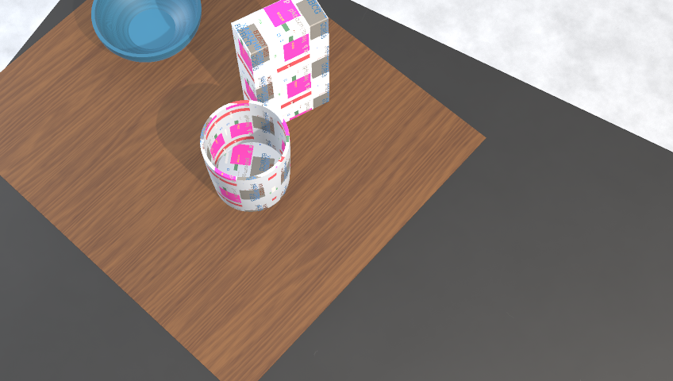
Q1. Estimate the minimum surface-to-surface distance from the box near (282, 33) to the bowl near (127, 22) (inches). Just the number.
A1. 3.0

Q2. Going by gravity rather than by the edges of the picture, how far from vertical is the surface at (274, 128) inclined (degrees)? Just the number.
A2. 2

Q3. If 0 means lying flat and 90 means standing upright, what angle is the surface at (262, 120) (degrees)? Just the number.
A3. 88

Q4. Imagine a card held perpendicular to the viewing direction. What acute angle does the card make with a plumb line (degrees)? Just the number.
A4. 66

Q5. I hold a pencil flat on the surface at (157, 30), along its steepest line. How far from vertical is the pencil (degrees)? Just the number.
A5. 90

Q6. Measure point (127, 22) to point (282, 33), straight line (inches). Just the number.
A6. 9.4

